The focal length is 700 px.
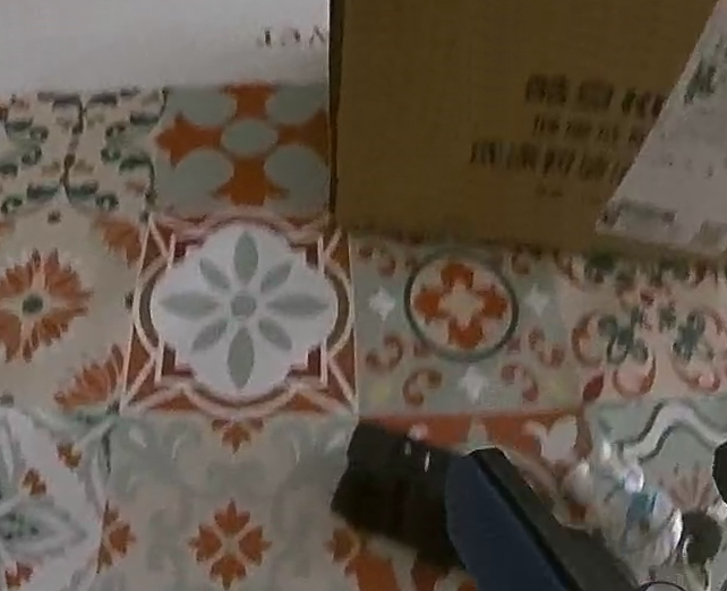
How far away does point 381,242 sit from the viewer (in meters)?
0.314

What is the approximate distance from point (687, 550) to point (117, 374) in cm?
24.4

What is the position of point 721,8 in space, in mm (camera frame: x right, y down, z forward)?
(129, -91, 202)

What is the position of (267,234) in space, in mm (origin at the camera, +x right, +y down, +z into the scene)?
(-43, -27, 312)

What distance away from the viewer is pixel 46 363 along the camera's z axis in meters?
0.262

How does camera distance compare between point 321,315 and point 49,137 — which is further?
point 49,137

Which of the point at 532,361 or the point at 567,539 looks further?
the point at 532,361

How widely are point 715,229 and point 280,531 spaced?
0.229 metres

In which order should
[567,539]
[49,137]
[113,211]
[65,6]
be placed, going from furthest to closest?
1. [65,6]
2. [49,137]
3. [113,211]
4. [567,539]

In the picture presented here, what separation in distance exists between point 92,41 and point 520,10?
288mm

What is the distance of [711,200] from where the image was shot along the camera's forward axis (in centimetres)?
27.8

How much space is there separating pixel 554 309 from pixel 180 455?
17.0 cm

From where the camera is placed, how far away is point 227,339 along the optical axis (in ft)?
0.920

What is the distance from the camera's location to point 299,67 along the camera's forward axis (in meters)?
0.380

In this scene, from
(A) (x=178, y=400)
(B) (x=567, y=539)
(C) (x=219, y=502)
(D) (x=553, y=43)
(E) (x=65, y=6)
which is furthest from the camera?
(E) (x=65, y=6)

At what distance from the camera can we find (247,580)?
22.9cm

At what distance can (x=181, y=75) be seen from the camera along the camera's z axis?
0.370 metres

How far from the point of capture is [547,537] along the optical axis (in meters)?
0.092

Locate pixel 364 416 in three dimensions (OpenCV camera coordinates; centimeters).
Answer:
(0.1, 4.6, 26.8)

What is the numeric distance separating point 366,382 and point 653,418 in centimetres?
12.6

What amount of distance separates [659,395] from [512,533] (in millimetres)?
215

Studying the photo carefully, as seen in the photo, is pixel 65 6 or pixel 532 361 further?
pixel 65 6

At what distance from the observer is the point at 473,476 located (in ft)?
0.369
